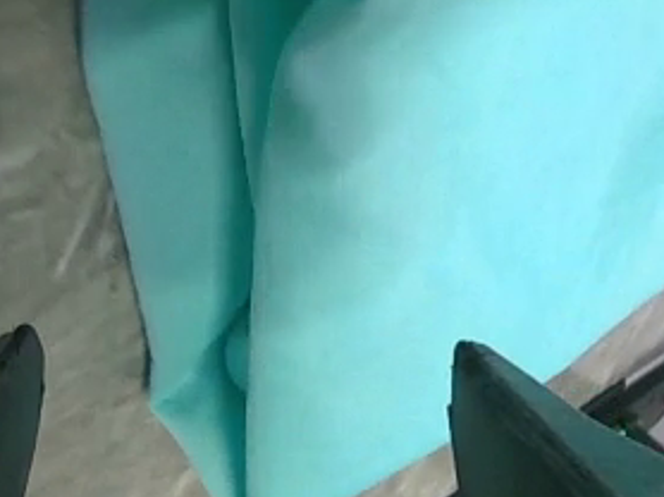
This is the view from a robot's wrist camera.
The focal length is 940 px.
**Question:** does pixel [419, 3] exceed 0.1m in distance from the camera
**Answer:** Yes.

**Question:** Estimate the camera's range to pixel [624, 486].
**Answer:** Approximately 0.090m.

**Question:** In this image, which is closer: pixel [111, 491] or pixel [383, 41]?
**Answer:** Pixel [383, 41].

**Question:** Going by depth from the camera, is pixel [115, 381] the nearer one relative to pixel [15, 421]?
**Answer:** No.

**Question:** So how far away from us is pixel [593, 211] in this picture?
**Answer:** Approximately 0.250m.

